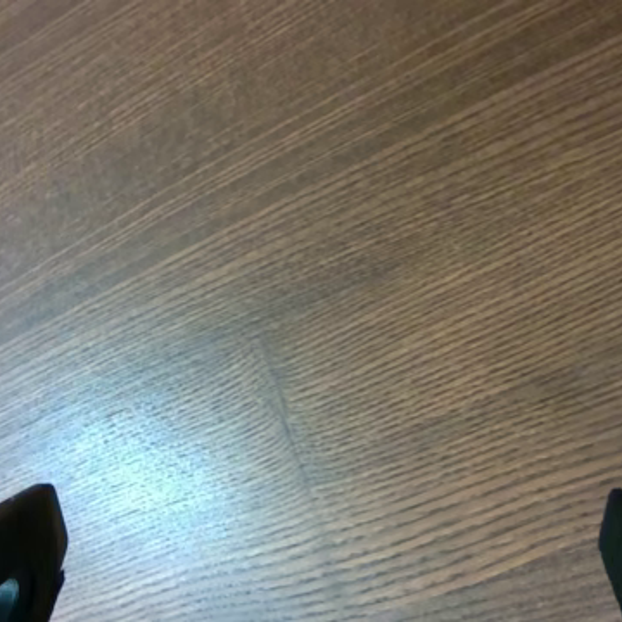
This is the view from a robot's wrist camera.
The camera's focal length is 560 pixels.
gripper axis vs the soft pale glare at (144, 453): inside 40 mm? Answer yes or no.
No
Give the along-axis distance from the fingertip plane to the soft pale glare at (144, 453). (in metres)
0.099
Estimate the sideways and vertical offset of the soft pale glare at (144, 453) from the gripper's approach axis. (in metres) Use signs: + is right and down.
-0.078, 0.068
